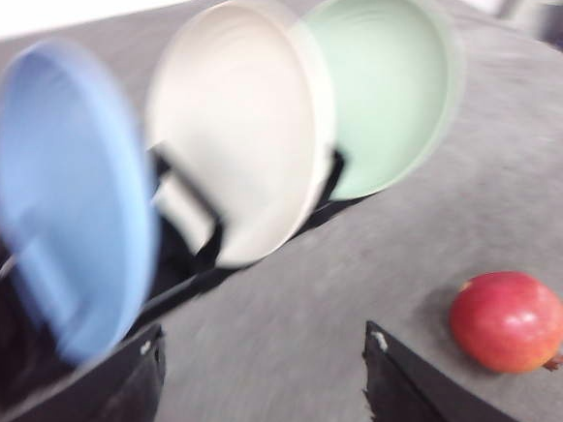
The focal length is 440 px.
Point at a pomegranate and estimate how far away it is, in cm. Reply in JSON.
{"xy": [506, 316], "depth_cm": 33.1}
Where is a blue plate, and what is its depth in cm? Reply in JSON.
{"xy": [73, 185], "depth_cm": 31.8}
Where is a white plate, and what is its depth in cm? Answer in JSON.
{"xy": [240, 109], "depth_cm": 37.8}
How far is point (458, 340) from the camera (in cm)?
36.9
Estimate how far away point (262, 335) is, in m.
0.369
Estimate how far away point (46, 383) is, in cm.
31.9
